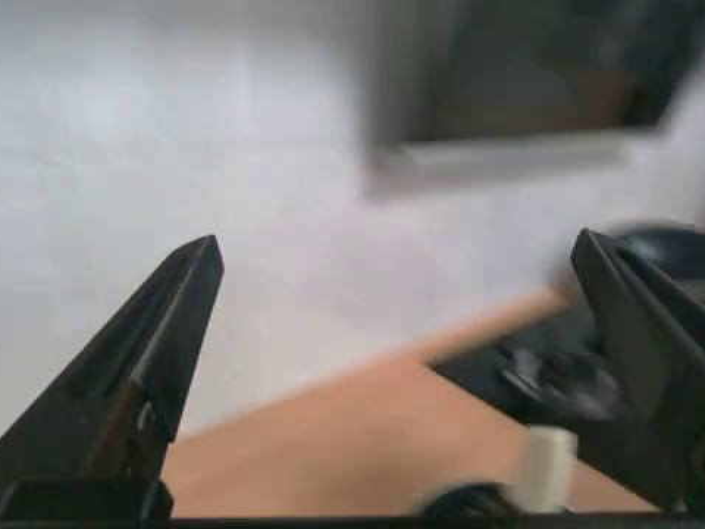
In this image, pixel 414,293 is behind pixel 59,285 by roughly 32 cm.
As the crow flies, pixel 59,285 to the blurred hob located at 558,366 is 74 cm.
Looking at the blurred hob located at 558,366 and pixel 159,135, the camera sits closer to pixel 159,135.
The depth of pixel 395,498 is 56 cm.
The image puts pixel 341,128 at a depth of 62 cm.
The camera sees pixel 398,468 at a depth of 60 cm.
